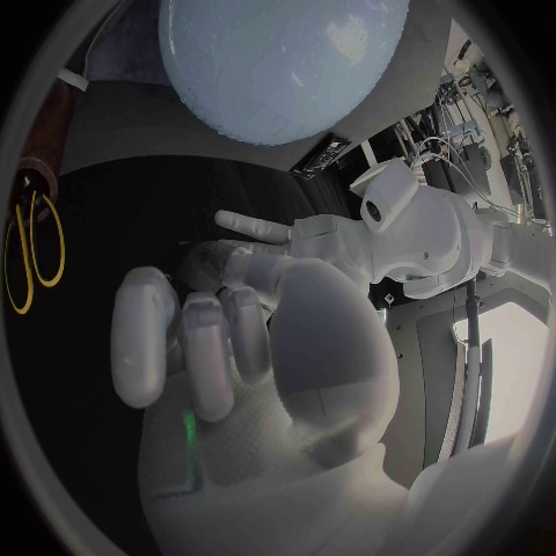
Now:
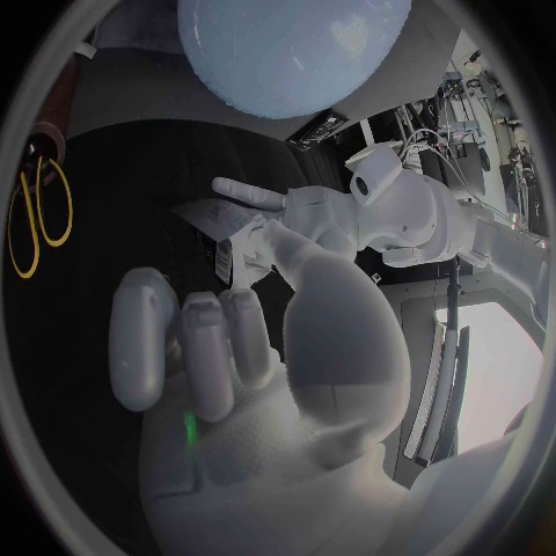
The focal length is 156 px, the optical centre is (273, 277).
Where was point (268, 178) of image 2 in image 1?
[274, 211]
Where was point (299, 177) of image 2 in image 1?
[307, 210]
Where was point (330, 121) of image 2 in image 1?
[333, 145]
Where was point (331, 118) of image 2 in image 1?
[334, 143]
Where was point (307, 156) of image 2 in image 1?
[313, 186]
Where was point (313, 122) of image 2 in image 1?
[316, 148]
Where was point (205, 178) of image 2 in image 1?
[209, 217]
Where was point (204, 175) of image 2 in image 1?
[208, 215]
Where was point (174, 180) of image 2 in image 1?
[180, 216]
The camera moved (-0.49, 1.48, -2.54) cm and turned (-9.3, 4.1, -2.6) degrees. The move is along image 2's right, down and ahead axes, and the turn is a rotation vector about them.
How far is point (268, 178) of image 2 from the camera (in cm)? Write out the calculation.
Same point in image 1: (274, 211)
Lens distortion: too large to triangulate
Depth ≈ 91.5 cm
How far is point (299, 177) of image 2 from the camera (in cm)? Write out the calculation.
Same point in image 1: (307, 210)
Lens distortion: too large to triangulate
Depth ≈ 123.7 cm
